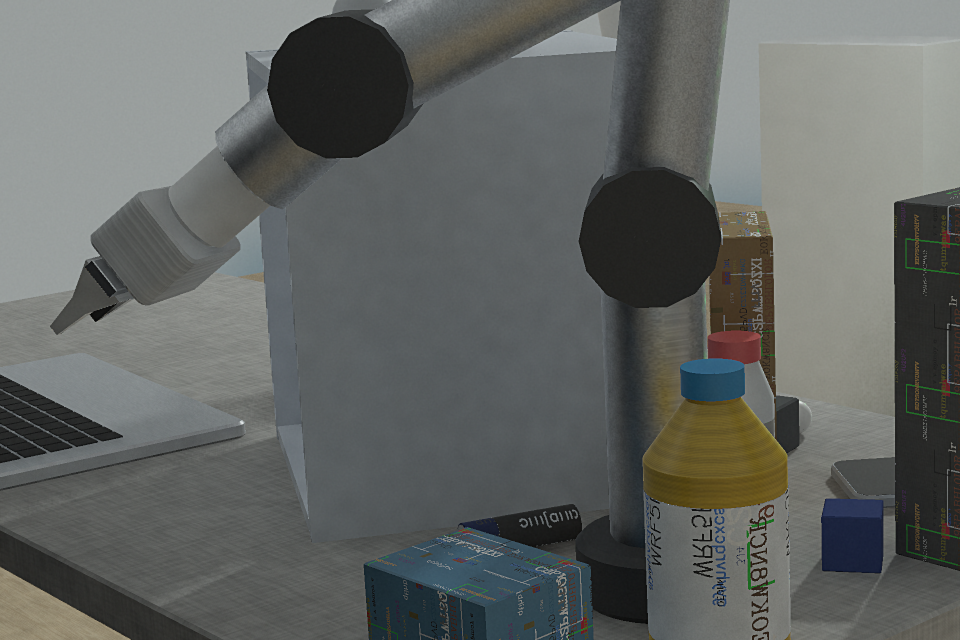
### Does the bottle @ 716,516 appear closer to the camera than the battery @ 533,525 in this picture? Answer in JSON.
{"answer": true}

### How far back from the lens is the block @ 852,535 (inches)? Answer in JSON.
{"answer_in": 38}

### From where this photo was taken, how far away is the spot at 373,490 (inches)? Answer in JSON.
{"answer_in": 42}

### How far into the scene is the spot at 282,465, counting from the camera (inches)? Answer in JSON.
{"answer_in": 48}

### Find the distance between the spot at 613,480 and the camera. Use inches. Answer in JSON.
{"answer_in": 36}

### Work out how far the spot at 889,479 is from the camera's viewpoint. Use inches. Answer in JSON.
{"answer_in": 43}

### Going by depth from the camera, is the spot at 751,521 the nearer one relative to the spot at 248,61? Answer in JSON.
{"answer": true}

